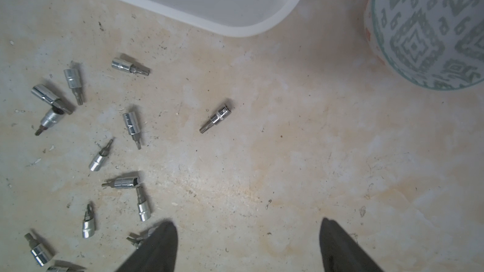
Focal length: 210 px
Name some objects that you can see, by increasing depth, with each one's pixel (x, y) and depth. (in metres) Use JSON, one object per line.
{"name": "silver metal screwdriver bit", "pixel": [118, 63], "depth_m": 0.199}
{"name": "silver metal screwdriver bit", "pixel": [72, 77], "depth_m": 0.201}
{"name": "silver metal screwdriver bit", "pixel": [40, 91], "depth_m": 0.205}
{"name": "silver metal screwdriver bit", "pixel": [223, 113], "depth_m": 0.205}
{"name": "silver metal screwdriver bit", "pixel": [132, 124], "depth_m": 0.206}
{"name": "silver metal screwdriver bit", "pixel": [55, 114], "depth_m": 0.207}
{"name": "silver metal screwdriver bit", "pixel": [96, 163], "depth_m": 0.213}
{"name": "silver metal screwdriver bit", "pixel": [131, 182], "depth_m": 0.214}
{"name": "silver metal screwdriver bit", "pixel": [144, 211], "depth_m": 0.222}
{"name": "silver metal screwdriver bit", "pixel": [88, 229], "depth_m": 0.224}
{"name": "silver metal screwdriver bit", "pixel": [42, 256], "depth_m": 0.228}

